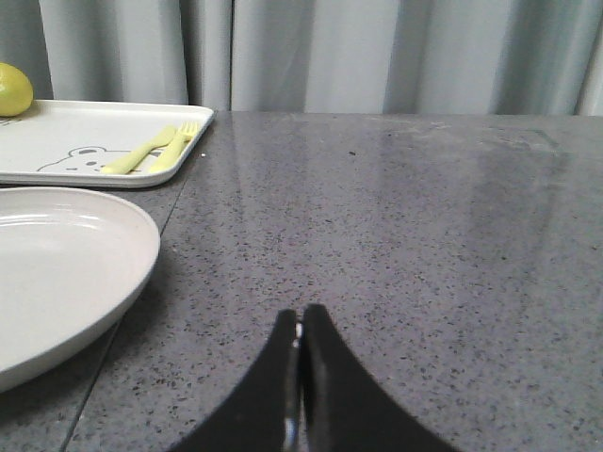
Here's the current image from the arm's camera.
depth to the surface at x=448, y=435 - 19 centimeters
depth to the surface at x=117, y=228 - 31 centimeters
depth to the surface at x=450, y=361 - 23 centimeters
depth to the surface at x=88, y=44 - 66 centimeters
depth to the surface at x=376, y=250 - 32 centimeters
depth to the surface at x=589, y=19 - 66 centimeters
